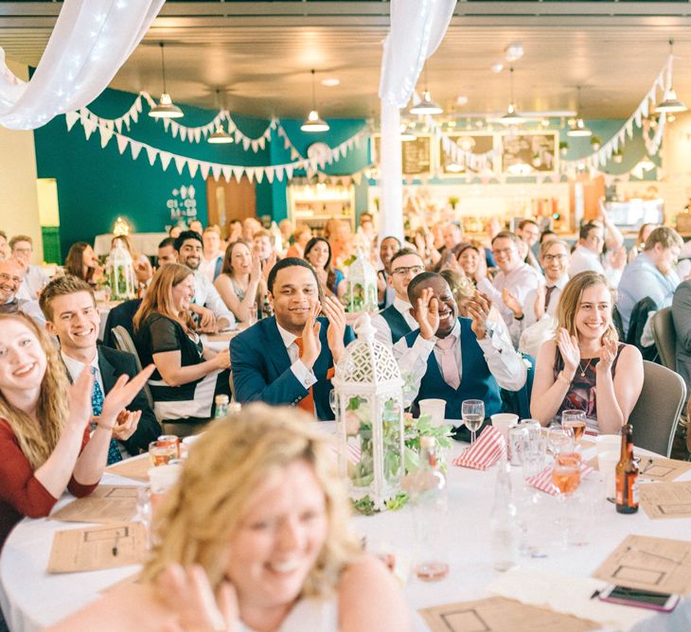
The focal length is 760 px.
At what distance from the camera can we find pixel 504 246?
580 cm

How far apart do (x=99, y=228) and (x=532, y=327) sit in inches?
338

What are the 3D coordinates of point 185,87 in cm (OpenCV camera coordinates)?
(-222, -316, 1055)

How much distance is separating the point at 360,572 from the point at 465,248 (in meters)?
5.29

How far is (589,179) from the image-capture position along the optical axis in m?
14.6

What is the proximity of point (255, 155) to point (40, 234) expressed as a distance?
576 centimetres

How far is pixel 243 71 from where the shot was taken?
9.41 m

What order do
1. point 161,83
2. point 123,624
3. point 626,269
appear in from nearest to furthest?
point 123,624 < point 626,269 < point 161,83

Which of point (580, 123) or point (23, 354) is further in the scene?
point (580, 123)

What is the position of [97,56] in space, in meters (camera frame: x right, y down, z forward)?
(-1.09, -1.14, 3.35)

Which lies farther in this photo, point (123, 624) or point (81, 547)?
point (81, 547)

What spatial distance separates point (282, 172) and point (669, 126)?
7.71 metres

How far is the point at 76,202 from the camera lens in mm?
11000

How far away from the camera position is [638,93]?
11.9m

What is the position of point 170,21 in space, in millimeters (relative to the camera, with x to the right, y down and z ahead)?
(-1548, -2614, 6754)

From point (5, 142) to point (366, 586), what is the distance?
28.8 feet

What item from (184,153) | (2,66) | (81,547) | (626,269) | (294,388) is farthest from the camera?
(184,153)

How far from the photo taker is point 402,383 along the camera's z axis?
203 centimetres

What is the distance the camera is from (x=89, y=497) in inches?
84.4

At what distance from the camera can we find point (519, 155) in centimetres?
1445

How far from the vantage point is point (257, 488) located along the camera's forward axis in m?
1.06

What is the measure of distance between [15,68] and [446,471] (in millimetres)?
7921
